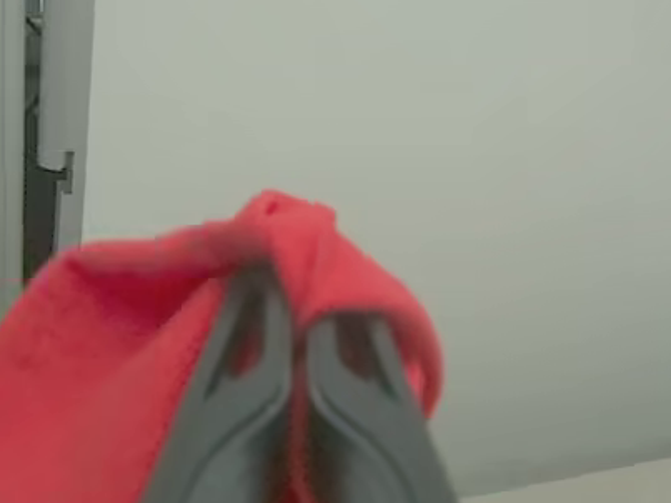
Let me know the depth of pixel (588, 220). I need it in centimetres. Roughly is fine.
82
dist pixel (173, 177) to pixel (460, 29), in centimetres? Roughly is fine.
26
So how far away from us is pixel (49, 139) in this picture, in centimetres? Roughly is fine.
57
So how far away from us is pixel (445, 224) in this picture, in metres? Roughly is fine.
0.75
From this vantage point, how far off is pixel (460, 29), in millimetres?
667
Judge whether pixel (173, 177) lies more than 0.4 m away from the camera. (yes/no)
Yes.
